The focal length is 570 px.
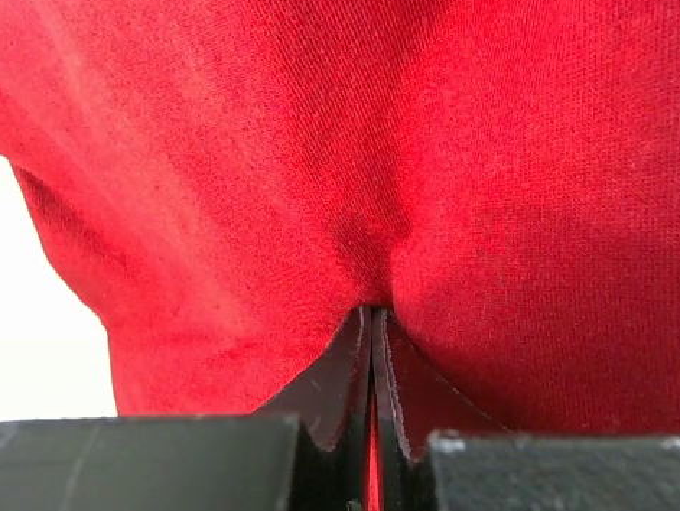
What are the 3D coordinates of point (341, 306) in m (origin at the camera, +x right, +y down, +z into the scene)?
(0.001, 0.013, 0.145)

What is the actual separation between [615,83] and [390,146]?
0.153ft

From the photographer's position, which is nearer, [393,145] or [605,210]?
[605,210]

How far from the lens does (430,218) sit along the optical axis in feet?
0.384

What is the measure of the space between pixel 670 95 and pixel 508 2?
1.28 inches

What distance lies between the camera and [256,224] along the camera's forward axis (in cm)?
14.2

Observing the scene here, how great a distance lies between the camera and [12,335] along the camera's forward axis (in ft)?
1.122

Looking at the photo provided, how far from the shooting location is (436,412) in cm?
8.1

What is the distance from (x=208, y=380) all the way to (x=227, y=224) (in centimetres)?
6.2

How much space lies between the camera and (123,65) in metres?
0.138

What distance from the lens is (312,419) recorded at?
78mm

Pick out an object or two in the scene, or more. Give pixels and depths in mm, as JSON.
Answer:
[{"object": "red fabric", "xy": [381, 85], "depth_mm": 114}]

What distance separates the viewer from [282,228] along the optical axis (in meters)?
0.138

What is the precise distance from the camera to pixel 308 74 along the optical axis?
0.116m

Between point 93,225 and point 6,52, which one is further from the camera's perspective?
point 93,225

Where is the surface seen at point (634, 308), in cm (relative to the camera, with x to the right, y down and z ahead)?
(5.0, 0.9, 9.3)

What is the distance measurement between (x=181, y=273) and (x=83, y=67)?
0.063m
